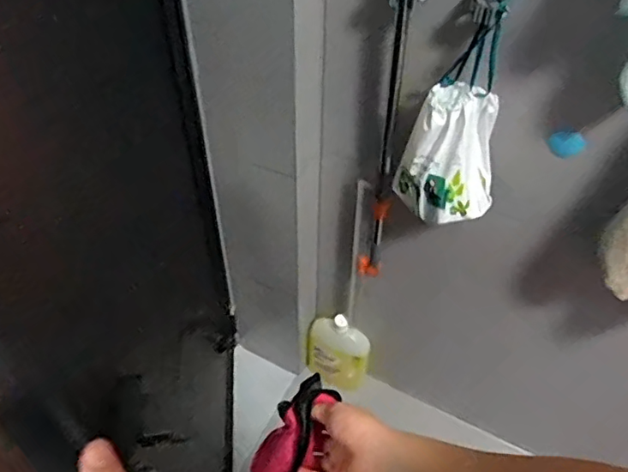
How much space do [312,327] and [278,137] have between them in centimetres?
66.3

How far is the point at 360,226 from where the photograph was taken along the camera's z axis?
3.802 feet

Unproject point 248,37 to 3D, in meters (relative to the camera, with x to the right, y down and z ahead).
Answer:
(-0.111, -0.333, 0.877)

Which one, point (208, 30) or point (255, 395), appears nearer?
point (208, 30)

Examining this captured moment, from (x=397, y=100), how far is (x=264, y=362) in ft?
3.196

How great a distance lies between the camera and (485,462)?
0.492 metres

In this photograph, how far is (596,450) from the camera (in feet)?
4.639

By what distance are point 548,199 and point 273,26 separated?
0.630m

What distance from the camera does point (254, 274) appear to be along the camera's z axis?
1.393 metres

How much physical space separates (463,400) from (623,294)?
75.4 cm

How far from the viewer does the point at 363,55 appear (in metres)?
0.887

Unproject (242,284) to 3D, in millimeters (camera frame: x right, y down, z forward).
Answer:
(-189, 124, 1435)

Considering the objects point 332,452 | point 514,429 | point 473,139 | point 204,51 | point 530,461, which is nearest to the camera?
point 530,461

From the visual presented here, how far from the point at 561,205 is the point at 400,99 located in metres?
0.419

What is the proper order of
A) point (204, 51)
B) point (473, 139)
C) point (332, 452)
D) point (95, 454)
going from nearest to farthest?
point (95, 454) < point (332, 452) < point (473, 139) < point (204, 51)

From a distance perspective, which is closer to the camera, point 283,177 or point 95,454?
point 95,454

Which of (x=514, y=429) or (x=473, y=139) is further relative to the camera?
(x=514, y=429)

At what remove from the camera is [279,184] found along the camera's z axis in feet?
3.640

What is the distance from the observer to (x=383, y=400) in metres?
1.641

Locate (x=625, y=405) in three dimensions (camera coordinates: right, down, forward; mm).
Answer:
(709, 382, 1291)

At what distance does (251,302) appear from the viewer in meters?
1.476

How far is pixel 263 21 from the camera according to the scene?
0.839m

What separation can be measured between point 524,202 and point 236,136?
0.582 meters
